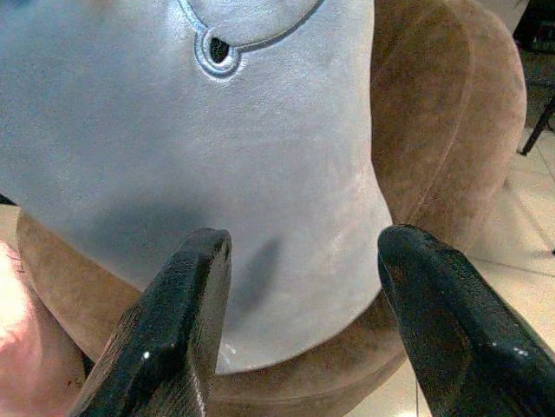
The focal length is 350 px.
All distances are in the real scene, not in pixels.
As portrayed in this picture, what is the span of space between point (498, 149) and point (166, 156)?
40.3 centimetres

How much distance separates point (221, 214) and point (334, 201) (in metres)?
0.077

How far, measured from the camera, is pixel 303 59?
0.148 metres

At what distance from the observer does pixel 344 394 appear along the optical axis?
0.473 m

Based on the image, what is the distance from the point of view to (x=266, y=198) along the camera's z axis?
0.181m

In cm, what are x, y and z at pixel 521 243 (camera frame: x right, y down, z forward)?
(76.4, 11.5, 107.6)

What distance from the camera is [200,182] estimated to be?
0.156 m

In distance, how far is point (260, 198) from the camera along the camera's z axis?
0.178m

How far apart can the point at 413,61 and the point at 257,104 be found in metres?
0.468

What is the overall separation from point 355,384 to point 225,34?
47.4 centimetres

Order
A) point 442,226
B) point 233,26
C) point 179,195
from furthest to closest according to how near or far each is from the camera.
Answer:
point 442,226 > point 179,195 > point 233,26

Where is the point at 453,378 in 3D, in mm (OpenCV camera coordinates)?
(34, 33, 67)

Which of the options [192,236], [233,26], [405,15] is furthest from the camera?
[405,15]

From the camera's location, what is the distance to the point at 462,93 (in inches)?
17.44

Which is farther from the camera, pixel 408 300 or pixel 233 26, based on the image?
pixel 233 26

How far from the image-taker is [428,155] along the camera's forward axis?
431mm

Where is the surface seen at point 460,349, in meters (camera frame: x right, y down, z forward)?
(0.034, 0.026, 0.063)

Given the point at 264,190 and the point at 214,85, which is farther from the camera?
the point at 264,190

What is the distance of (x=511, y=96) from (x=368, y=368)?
39.8 cm

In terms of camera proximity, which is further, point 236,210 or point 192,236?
point 236,210

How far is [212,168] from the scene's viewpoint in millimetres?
153

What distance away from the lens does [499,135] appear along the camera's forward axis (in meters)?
0.408

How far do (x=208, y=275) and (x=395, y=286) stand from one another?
0.051 metres
